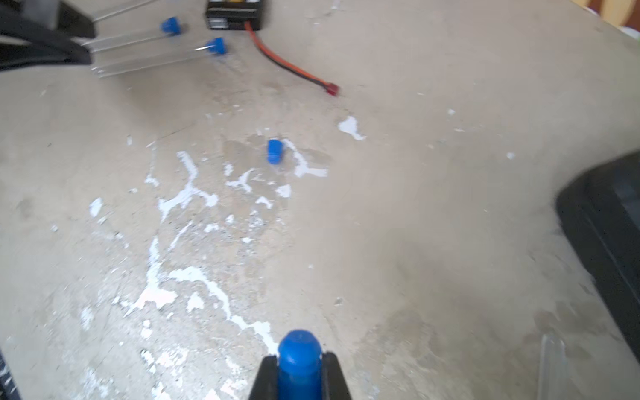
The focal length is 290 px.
Q1. What depth does the camera see the blue stopper located at (299, 380) at?
A) 82 mm
B) 42 mm
A1. A)

Q2. Judge whether the spot at (93, 333) lies more than 95 mm away from the camera.
A) No
B) Yes
A2. B)

Q3. depth from camera for the spot at (266, 8)
A) 761 mm
B) 368 mm
A3. B)

Q4. How far back from the lens is the spot at (52, 76)?
A) 88 mm
B) 135 mm
C) 208 mm
D) 320 mm
A4. D)

Q5. How far is the spot at (438, 158) from me, looking through this camera?
A) 308 mm
B) 916 mm
C) 531 mm
D) 179 mm
A5. A)

Q6. Tell me the distance between the spot at (93, 333) and the blue stopper located at (299, 380).
A) 254 mm
B) 433 mm
A6. A)

Q7. In this picture, how far from the camera is the spot at (362, 321)?
A) 867 mm
B) 466 mm
C) 250 mm
A7. C)

